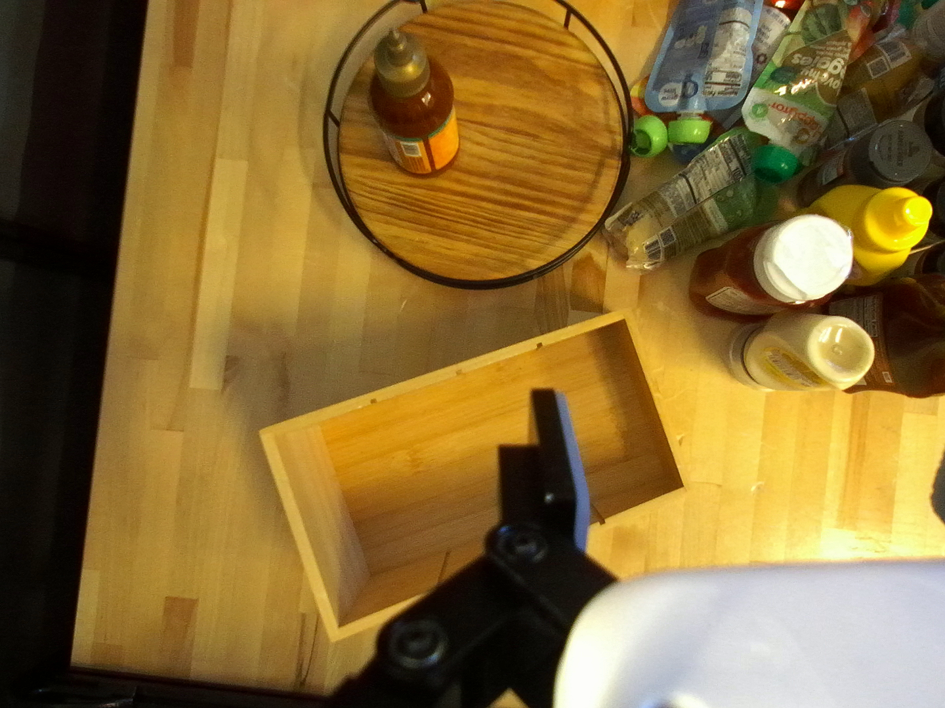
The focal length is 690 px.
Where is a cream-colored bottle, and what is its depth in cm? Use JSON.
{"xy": [806, 353], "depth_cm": 43.4}
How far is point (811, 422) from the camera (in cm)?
56.7
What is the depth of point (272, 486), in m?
0.57
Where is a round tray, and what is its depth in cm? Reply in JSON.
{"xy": [482, 225], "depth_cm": 55.1}
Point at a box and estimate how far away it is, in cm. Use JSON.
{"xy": [386, 458], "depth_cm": 56.2}
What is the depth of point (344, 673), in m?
0.57
